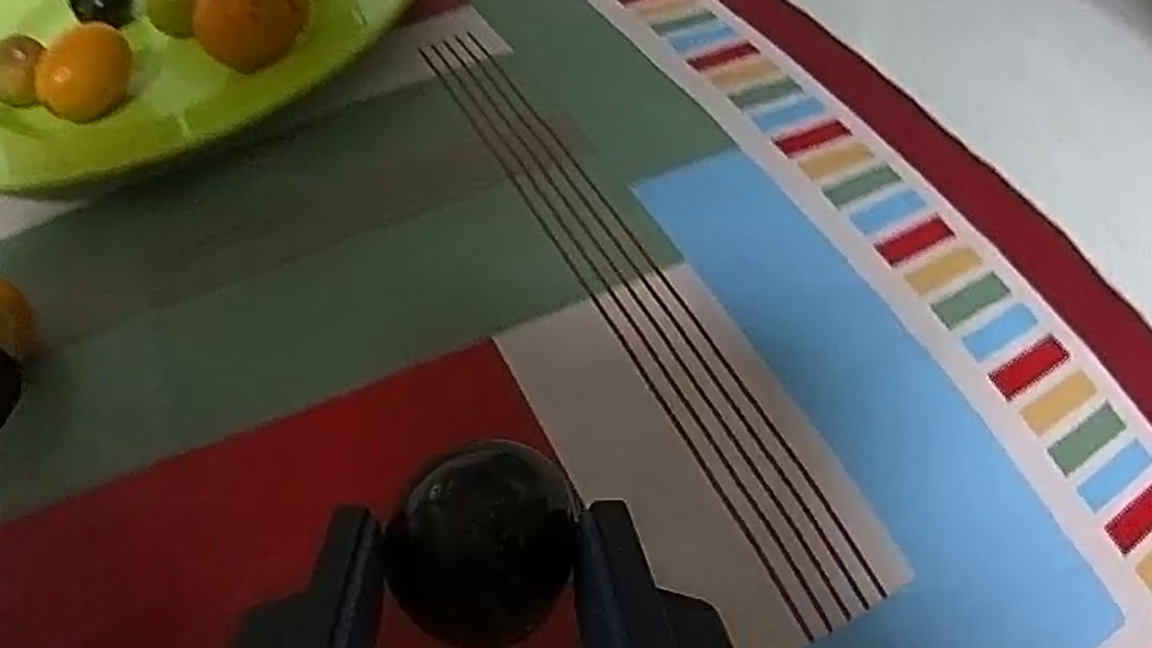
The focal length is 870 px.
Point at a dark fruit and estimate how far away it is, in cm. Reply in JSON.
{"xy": [483, 530], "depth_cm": 10.6}
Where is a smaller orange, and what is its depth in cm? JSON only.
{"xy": [85, 65], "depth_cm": 26.7}
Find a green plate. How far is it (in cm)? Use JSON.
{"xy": [186, 103], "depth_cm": 27.9}
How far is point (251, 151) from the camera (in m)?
0.267
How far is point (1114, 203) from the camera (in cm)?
21.8
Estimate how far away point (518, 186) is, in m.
0.243
